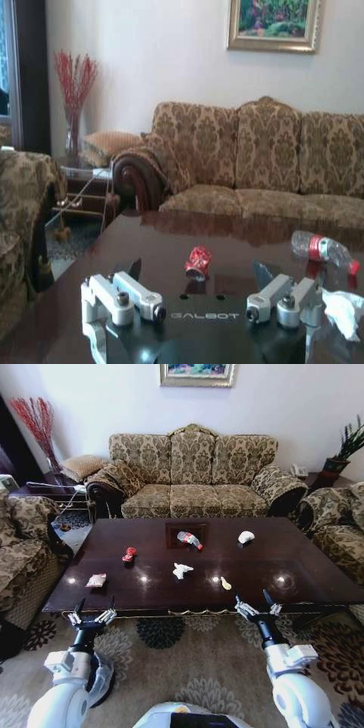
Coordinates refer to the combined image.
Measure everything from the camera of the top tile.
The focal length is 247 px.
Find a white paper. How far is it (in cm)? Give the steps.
Pixel: (348, 311)
Opposite edges: (334, 324), (354, 294)
Apparent size = sqrt((354 - 334)^2 + (324 - 294)^2) = 36 px
Physical size ≈ 7.5 cm
Distance from the camera = focal length * physical size / apparent size = 247 * 7.5 / 36 = 51.5 cm
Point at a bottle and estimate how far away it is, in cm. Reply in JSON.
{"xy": [321, 249], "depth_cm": 77.5}
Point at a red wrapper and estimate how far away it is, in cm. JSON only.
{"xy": [199, 260], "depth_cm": 66.3}
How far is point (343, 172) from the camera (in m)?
2.013
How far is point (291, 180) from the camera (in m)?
2.068
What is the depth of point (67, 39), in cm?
251.2
